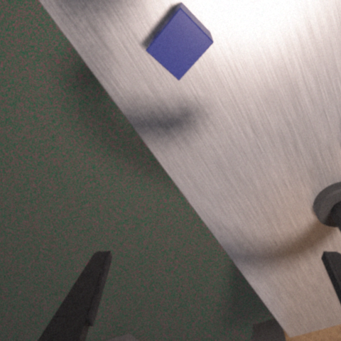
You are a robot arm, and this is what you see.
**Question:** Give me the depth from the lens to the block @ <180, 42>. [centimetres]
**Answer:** approximately 30.9 cm

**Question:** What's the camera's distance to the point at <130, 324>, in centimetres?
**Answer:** approximately 213.6 cm

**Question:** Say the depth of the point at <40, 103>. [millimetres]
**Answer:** approximately 1209 mm

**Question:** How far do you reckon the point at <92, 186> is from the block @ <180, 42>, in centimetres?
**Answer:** approximately 120.7 cm

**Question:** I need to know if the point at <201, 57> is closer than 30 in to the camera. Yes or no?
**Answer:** yes

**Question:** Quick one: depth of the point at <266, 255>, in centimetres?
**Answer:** approximately 58.0 cm

